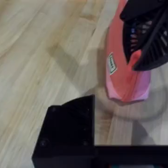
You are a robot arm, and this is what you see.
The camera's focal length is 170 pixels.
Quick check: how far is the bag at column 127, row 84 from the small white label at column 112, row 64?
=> about 49 mm
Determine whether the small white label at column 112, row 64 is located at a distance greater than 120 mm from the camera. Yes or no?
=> yes
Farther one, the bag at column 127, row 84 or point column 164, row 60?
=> the bag at column 127, row 84
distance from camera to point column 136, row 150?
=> about 101 mm
